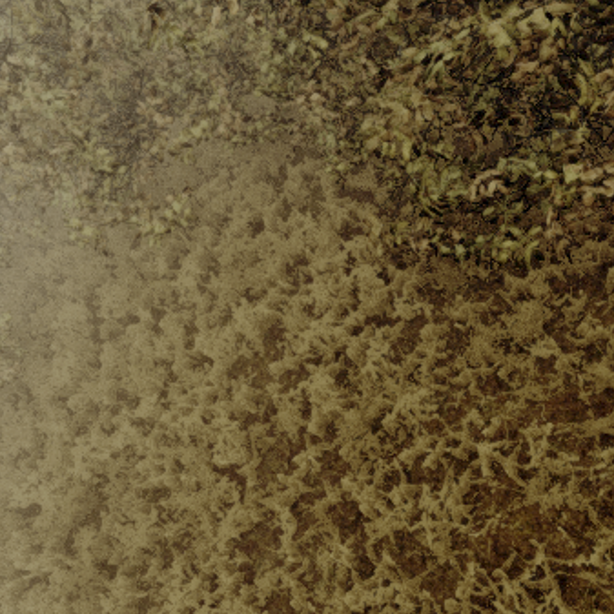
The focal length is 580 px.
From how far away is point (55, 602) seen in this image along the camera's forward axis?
7721 millimetres

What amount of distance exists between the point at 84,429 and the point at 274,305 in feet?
12.1

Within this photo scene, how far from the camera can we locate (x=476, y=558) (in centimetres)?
617

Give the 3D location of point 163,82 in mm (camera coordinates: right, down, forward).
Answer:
(-2024, -3147, 7790)

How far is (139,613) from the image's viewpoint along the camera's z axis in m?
7.52

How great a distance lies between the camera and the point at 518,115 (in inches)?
200

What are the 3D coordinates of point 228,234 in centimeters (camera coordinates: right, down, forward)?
(-125, -117, 900)

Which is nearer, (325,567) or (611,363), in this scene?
(611,363)

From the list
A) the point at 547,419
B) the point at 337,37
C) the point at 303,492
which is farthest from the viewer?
the point at 303,492

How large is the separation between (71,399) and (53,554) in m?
2.17

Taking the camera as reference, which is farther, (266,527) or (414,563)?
(266,527)

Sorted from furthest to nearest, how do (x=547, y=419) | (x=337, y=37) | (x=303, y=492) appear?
1. (x=303, y=492)
2. (x=547, y=419)
3. (x=337, y=37)

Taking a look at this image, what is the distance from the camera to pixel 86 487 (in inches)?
336

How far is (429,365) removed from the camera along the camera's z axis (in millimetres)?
7058

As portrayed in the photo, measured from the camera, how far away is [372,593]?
586cm

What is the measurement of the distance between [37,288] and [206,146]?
4415mm

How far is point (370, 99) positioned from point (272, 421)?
461 cm

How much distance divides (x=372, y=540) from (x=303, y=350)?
7.45 feet

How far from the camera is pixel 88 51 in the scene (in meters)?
6.05

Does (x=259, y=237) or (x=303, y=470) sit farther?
(x=259, y=237)

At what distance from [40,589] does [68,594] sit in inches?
19.2

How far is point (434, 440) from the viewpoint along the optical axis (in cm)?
676

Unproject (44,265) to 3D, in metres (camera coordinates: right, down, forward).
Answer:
(-4.97, -0.82, 10.62)
